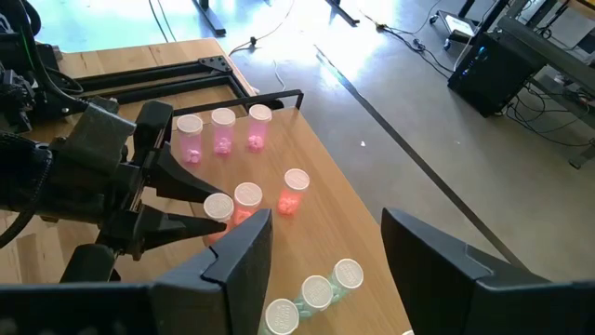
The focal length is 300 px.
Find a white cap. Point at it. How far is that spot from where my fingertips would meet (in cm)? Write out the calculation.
Where the fingertips would meet: at (332, 219), depth ≈ 10.9 cm
White cap: at (218, 205), depth ≈ 27.2 cm
Forward = object depth − fingertip depth = 27.2 − 10.9 = 16.3 cm
Right of the fingertips ≈ -8.7 cm
Down from the fingertips ≈ 1.5 cm
Total distance = √(forward² + right² + down²) = √(16.3² + (-8.7)² + 1.5²) = 18.5 cm
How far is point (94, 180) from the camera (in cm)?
21.0
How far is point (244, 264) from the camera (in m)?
0.07
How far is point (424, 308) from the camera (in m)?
0.08
